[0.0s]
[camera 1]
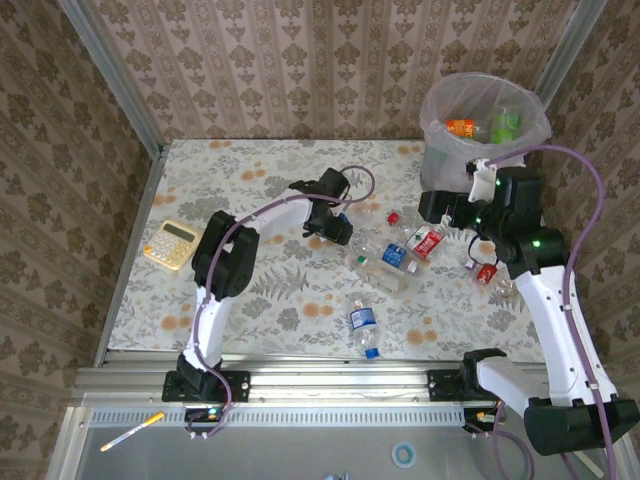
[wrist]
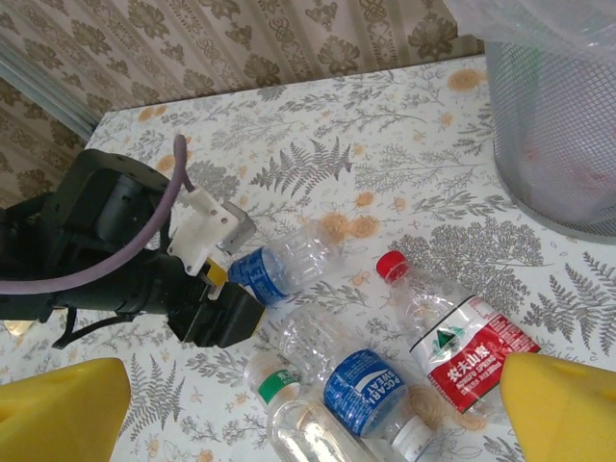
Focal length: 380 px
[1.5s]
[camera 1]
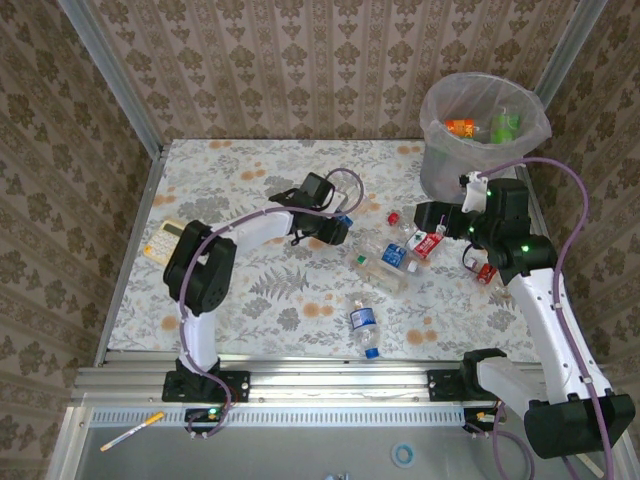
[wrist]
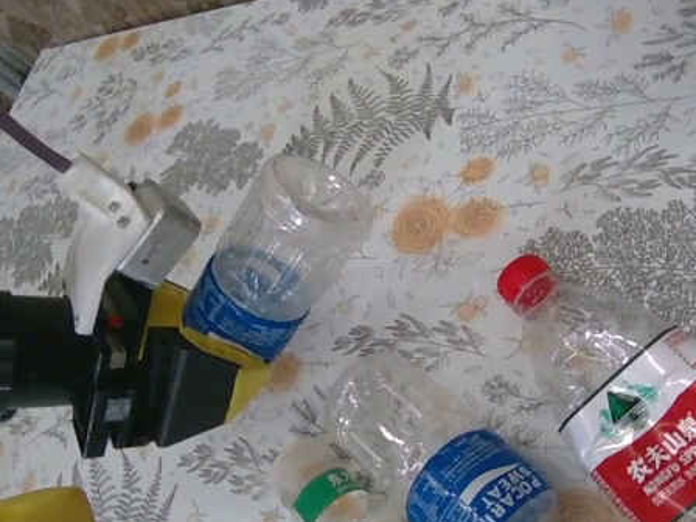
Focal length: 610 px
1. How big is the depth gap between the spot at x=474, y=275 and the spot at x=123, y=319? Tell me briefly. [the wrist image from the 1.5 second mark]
The spot at x=474, y=275 sits 8.3 cm further back.
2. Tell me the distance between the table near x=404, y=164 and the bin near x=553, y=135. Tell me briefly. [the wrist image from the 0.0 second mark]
Roughly 21.6 cm in a straight line.
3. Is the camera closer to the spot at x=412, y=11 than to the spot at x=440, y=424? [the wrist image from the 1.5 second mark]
nope
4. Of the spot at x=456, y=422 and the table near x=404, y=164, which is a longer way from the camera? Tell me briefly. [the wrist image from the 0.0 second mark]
The table near x=404, y=164 is further.
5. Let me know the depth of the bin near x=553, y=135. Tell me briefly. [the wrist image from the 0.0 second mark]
About 26.4 cm.
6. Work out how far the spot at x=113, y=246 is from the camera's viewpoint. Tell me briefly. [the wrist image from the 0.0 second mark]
I'd say 27.2 cm.
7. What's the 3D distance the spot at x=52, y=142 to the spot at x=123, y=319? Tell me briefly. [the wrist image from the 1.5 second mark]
That's roughly 51.0 cm.
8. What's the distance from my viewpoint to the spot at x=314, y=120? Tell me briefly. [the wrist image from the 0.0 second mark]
I'd estimate 57.0 cm.
